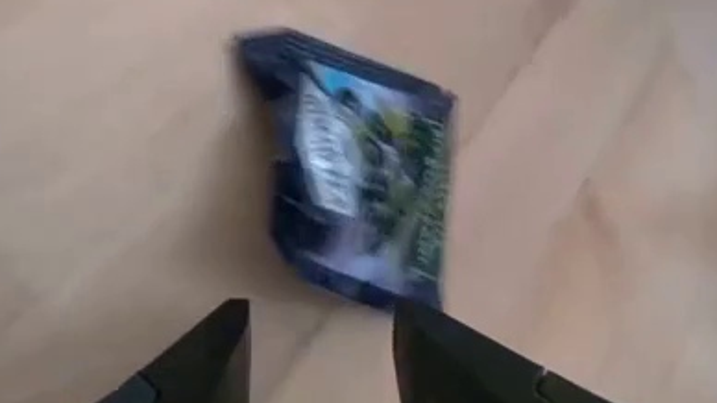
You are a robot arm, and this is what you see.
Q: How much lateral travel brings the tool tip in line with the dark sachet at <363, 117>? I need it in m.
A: 0.010 to the right
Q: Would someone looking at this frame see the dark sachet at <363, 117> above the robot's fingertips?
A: yes
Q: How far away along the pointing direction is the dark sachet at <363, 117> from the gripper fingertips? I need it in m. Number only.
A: 0.038
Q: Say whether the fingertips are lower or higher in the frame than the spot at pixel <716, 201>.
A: lower
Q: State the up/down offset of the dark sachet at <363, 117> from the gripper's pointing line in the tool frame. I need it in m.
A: 0.032 up
